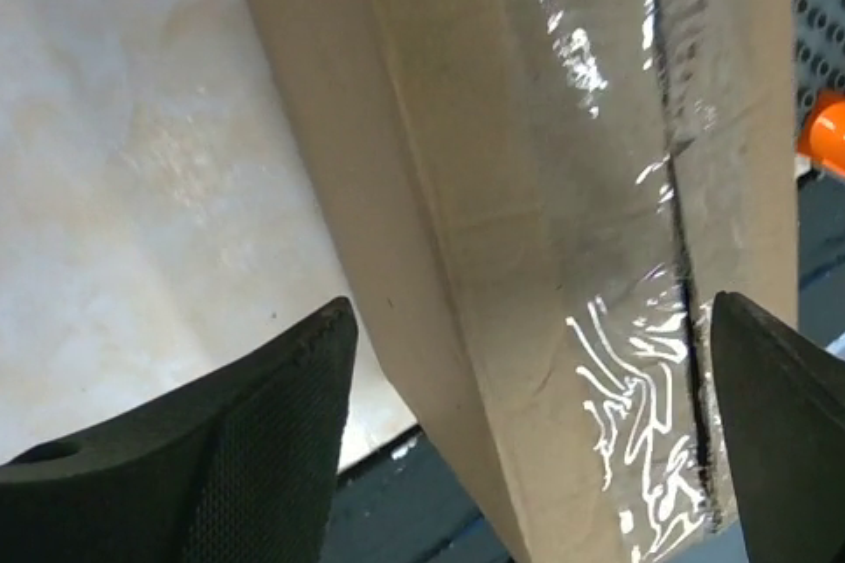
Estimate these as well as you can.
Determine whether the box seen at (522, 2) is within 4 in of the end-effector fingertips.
yes

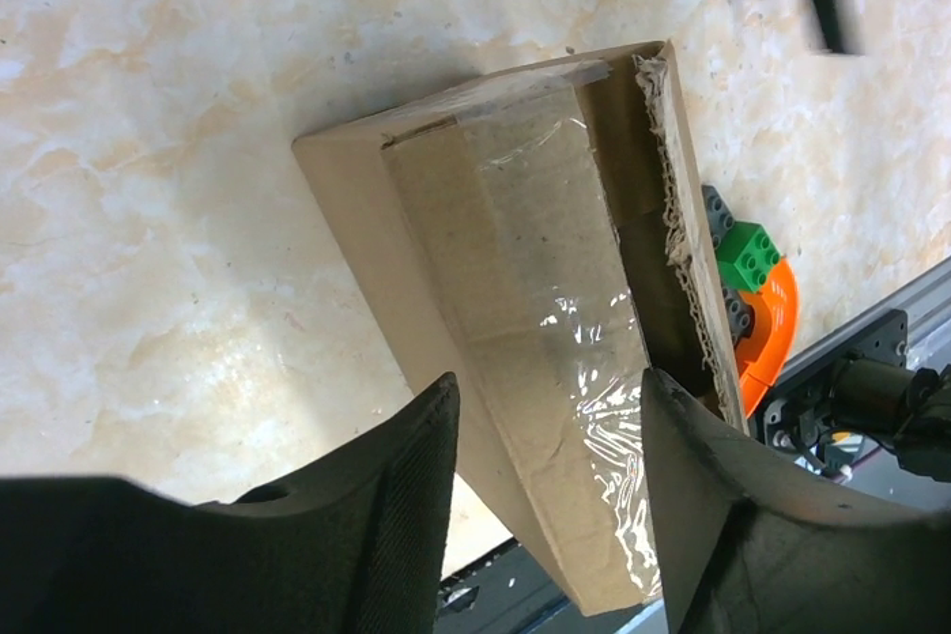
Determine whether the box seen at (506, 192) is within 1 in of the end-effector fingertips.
no

